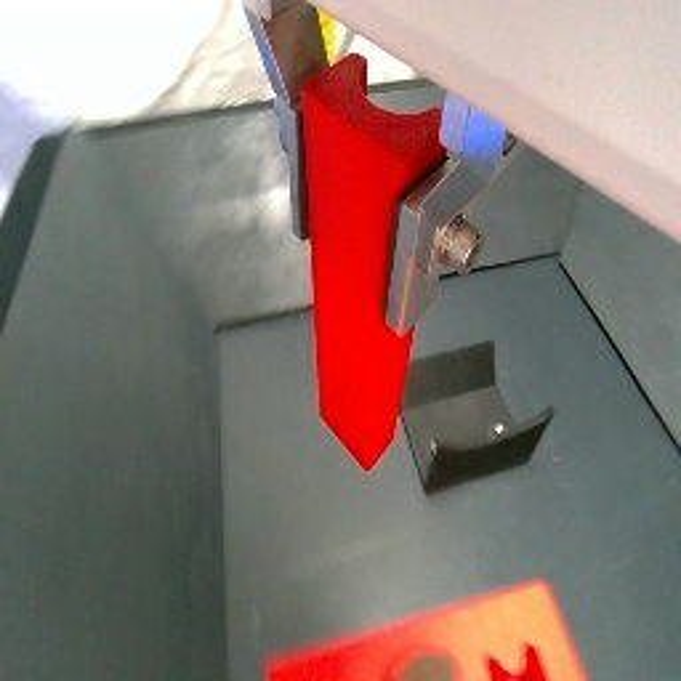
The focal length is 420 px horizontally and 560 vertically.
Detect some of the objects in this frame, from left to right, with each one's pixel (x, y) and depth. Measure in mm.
black metal bracket: [458, 426]; 464 mm
red board with holes: [512, 634]; 320 mm

